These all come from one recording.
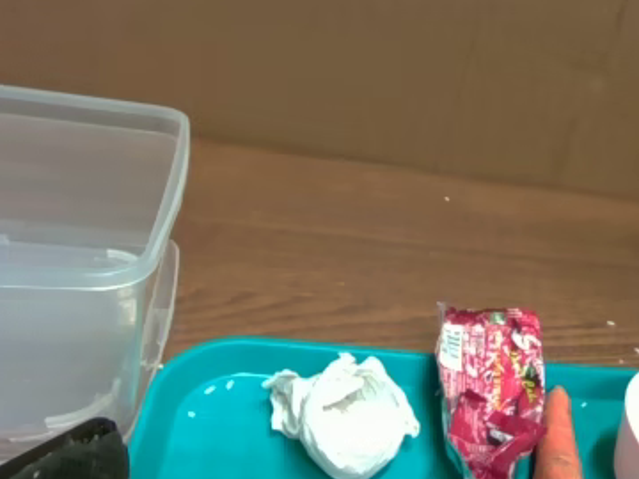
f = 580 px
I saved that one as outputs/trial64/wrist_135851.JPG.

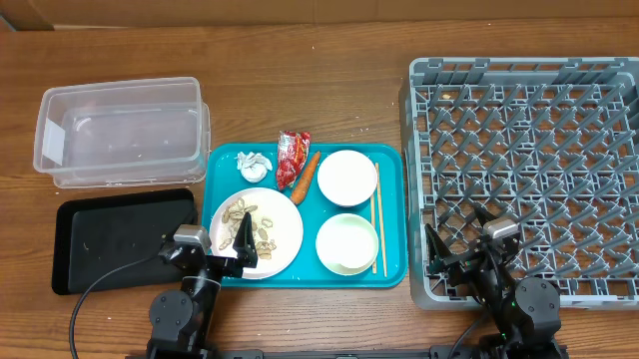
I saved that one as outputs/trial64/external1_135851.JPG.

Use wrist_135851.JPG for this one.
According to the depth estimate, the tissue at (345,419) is 28 cm from the camera.
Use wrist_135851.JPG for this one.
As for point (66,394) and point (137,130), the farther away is point (137,130).
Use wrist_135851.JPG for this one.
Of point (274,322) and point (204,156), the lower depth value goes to point (274,322).
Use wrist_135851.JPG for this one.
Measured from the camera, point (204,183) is 54 cm away.
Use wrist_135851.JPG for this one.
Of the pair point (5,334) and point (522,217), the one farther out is point (522,217).
